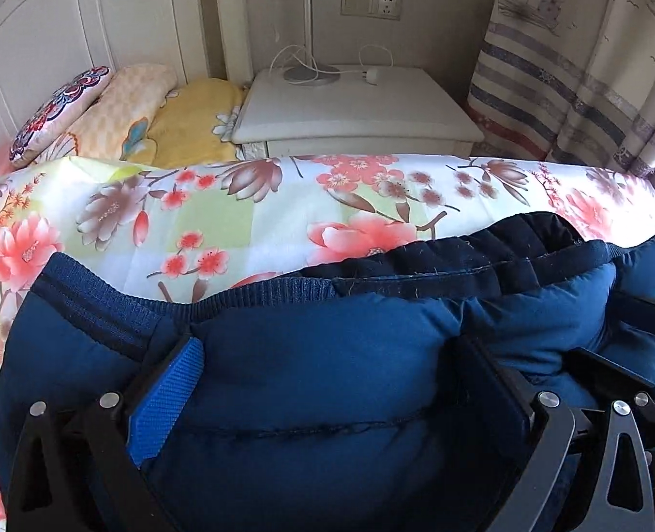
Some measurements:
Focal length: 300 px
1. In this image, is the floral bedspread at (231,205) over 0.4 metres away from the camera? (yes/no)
No.
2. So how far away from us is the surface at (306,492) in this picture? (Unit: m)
0.076 metres.
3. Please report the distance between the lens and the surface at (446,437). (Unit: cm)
8.7 centimetres.
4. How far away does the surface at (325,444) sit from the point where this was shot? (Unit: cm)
8.5 centimetres.
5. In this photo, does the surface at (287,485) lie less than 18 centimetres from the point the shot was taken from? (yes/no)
Yes.
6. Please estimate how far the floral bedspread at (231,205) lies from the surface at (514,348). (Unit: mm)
188 millimetres.
